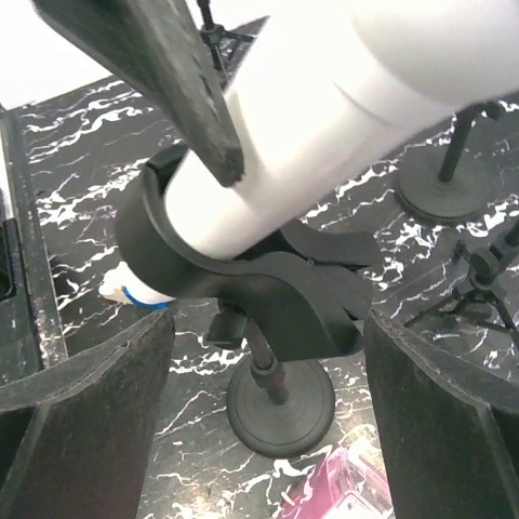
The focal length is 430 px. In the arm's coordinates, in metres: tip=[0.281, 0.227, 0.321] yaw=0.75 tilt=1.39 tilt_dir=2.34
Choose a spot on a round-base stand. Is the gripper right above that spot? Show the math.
Round-base stand: pixel (283, 431)
Where the gripper would land: (266, 320)
Offset right in the picture ≈ -0.017 m, after correcting for the viewing angle (in raw pixels, the point is right of the landing spot)
Offset up in the picture ≈ 0.009 m, after correcting for the viewing angle (in raw pixels, the point is below the landing spot)
Picture right, in the arm's axes = (cos(yaw), sin(yaw)) = (cos(0.75), sin(0.75)) = (0.732, 0.682)
Picture up, in the arm's axes = (-sin(yaw), cos(yaw)) = (-0.682, 0.732)
Move = offset right × picture right + offset up × picture up = -0.017 × (0.732, 0.682) + 0.009 × (-0.682, 0.732) = (-0.019, -0.005) m
New position = tip + move = (0.281, 0.227) + (-0.019, -0.005) = (0.262, 0.222) m
Distance to move = √((-0.019)² + (-0.005)²) = 0.01965 m
Lined up (within 0.02 m)? 0.01965 < 0.02, so yes
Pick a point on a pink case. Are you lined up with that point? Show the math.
Pink case: pixel (343, 487)
Where the gripper would land: (266, 320)
Offset right in the picture ≈ 0.029 m
Offset up in the picture ≈ -0.047 m
Picture right, in the arm's axes = (cos(yaw), sin(yaw)) = (cos(0.75), sin(0.75)) = (0.732, 0.682)
Picture up, in the arm's axes = (-sin(yaw), cos(yaw)) = (-0.682, 0.732)
Move = offset right × picture right + offset up × picture up = 0.029 × (0.732, 0.682) + (-0.047) × (-0.682, 0.732) = (0.053, -0.015) m
New position = tip + move = (0.281, 0.227) + (0.053, -0.015) = (0.334, 0.212) m
Distance to move = √(0.053² + (-0.015)²) = 0.055 m
Lined up (within 0.02 m)? 0.055 ≥ 0.02, so no
